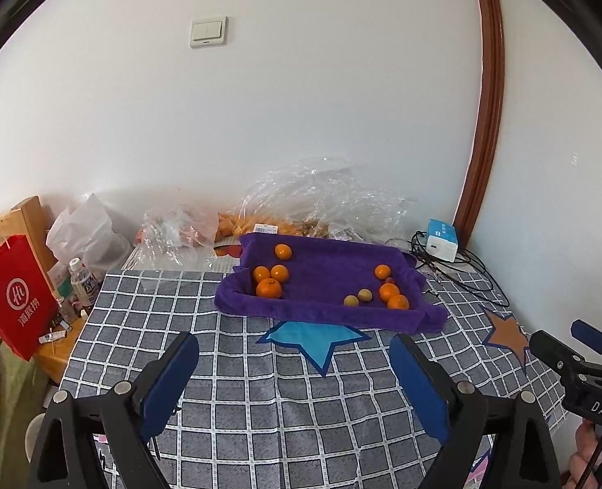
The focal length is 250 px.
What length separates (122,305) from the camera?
1.170ft

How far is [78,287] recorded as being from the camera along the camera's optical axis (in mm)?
394

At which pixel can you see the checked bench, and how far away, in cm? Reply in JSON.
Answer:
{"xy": [257, 390], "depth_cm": 27.7}

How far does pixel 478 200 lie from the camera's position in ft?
2.155

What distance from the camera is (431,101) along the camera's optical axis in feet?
1.842

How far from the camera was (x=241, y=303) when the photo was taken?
14.85 inches

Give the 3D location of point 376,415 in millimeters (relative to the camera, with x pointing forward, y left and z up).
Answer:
(252, -97, -211)

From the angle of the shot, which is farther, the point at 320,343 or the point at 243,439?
the point at 320,343

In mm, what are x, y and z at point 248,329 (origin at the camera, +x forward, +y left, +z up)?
(365, 81, -129)

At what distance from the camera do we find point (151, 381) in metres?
0.065

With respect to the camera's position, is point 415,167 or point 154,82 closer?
point 154,82

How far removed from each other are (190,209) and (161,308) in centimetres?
25.2

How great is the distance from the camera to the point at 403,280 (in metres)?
0.479

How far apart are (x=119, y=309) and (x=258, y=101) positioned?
541 millimetres

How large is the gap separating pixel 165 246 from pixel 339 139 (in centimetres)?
48.2

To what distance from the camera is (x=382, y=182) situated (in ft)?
2.188

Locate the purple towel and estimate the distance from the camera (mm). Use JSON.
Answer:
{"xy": [322, 304], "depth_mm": 378}

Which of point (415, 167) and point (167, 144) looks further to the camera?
point (415, 167)

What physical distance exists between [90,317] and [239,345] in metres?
0.287
